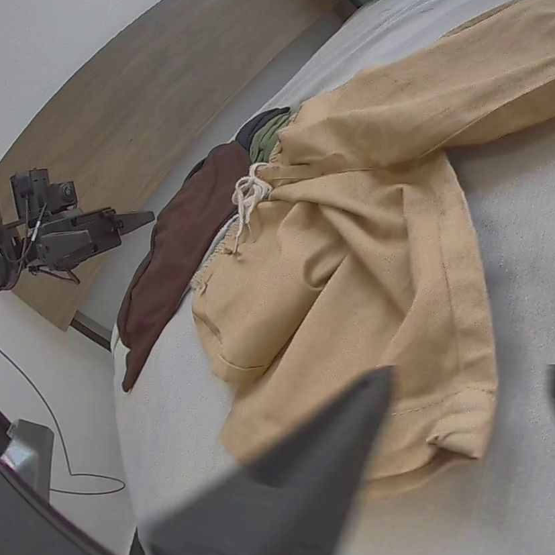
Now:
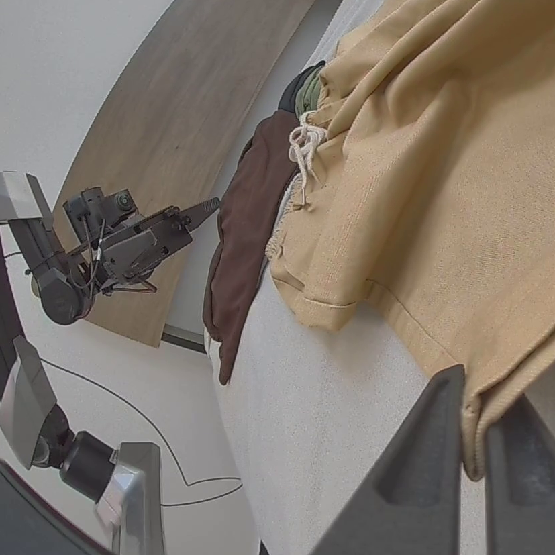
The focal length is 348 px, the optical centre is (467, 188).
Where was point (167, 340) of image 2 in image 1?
[76, 327]
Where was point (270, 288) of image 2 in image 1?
[188, 318]
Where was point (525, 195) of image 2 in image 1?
[391, 330]
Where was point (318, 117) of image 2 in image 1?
[267, 172]
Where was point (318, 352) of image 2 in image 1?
[219, 394]
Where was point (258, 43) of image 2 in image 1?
[236, 60]
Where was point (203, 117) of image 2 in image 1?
[163, 118]
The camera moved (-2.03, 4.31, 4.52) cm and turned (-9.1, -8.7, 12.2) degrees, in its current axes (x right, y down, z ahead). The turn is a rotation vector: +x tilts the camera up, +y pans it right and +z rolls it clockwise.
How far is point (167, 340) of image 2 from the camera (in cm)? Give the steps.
Match in image 1: (76, 327)
Lens distortion: too large to triangulate
Estimated depth ≈ 67.3 cm
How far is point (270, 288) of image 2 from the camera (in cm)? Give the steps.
Match in image 1: (188, 318)
Lens distortion: too large to triangulate
Estimated depth ≈ 35.5 cm
